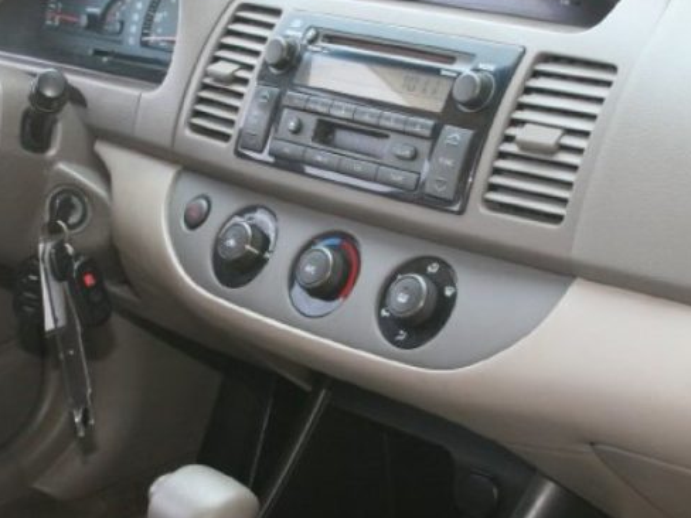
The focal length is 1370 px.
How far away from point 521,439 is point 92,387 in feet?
3.24

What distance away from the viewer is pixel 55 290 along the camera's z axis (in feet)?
5.30

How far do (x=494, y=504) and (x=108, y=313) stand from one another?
0.53m

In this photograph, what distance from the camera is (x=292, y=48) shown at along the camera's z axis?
1.49 metres

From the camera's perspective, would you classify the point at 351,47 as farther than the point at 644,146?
Yes

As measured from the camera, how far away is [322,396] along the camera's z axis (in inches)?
72.4

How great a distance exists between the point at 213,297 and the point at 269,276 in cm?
9

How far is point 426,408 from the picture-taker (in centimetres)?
143

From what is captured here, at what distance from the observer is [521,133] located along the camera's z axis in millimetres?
1285

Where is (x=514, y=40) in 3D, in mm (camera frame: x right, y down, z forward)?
(164, -212, 1327)

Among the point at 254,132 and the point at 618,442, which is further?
the point at 254,132

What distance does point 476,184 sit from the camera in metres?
1.32

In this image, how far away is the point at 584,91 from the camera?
4.14 ft

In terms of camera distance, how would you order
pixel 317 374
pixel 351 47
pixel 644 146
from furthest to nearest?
1. pixel 317 374
2. pixel 351 47
3. pixel 644 146

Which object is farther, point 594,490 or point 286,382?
point 286,382

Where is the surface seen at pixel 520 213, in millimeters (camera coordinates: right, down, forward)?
(164, -43, 1287)

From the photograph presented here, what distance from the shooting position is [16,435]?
2.25m

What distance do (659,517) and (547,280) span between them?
347 millimetres

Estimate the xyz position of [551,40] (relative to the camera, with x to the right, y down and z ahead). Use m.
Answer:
(0.19, -0.21, 1.30)

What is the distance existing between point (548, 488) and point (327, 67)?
55cm

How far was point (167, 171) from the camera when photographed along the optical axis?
165 centimetres

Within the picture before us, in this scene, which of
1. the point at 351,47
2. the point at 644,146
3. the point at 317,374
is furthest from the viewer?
the point at 317,374

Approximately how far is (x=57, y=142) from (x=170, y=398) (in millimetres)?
716
